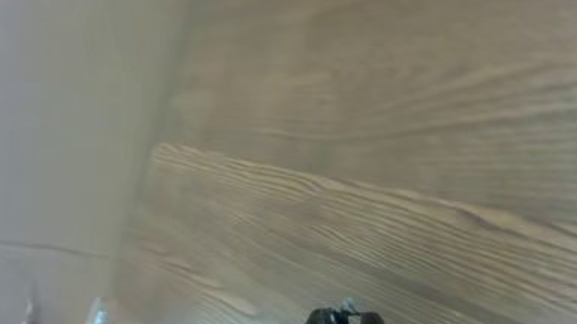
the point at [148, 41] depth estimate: 90.9 centimeters
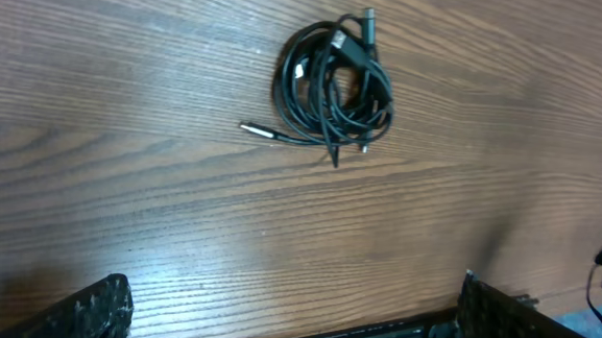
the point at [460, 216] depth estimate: 43.7 centimeters
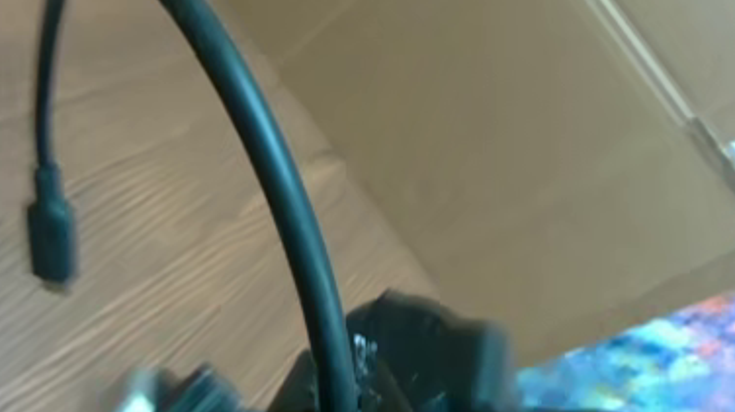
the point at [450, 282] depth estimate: 99.7 centimeters
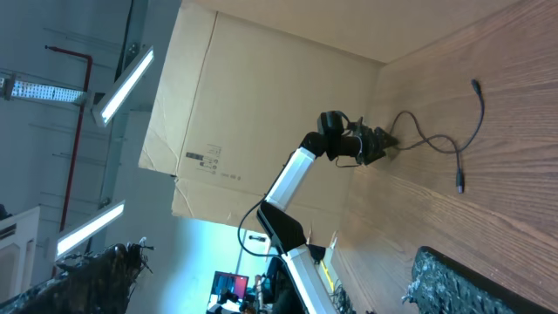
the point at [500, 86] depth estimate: 49.5 centimeters
